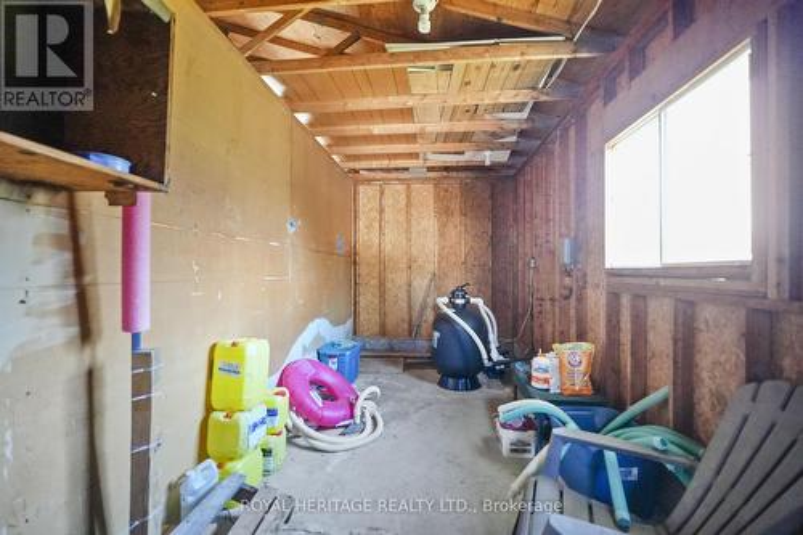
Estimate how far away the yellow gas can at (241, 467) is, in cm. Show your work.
Edges: (220, 467), (263, 467)
True span ≈ 22.0 cm
Apparent span = 263 - 220 = 43 px
Focal length ≈ 380 px
Distance from the camera = focal length * true span / apparent span = 380 * 22.0 / 43 = 194.4 cm
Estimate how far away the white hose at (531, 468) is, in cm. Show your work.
Edges: (550, 445), (507, 497)
True span ≈ 31.3 cm
Apparent span = sqrt((550 - 507)^2 + (497 - 445)^2) = 67 px
Distance from the camera = focal length * true span / apparent span = 380 * 31.3 / 67 = 177.5 cm
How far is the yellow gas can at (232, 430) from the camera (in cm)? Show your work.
Edges: (206, 433), (266, 433)
True span ≈ 29.7 cm
Apparent span = 266 - 206 = 60 px
Distance from the camera = focal length * true span / apparent span = 380 * 29.7 / 60 = 188.1 cm
